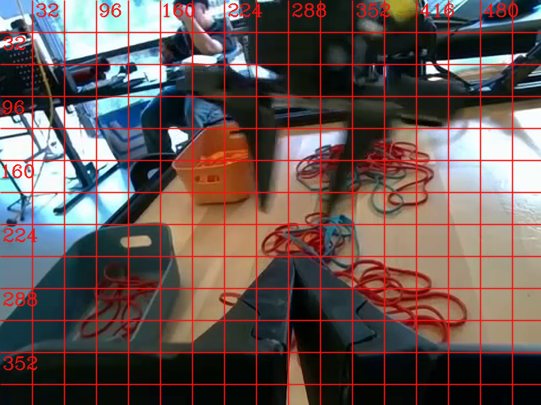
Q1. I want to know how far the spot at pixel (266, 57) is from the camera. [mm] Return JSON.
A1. {"estimate_mm": 234}

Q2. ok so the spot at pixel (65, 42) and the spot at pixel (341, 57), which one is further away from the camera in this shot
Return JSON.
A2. {"estimate": "spot at pixel (65, 42)"}

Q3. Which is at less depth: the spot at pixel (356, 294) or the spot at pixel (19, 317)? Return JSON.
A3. {"estimate": "spot at pixel (356, 294)"}

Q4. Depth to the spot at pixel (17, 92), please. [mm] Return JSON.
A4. {"estimate_mm": 2031}

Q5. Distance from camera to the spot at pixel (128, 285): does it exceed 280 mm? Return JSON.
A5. {"estimate": true}

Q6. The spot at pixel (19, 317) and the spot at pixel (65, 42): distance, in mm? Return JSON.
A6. {"estimate_mm": 3626}

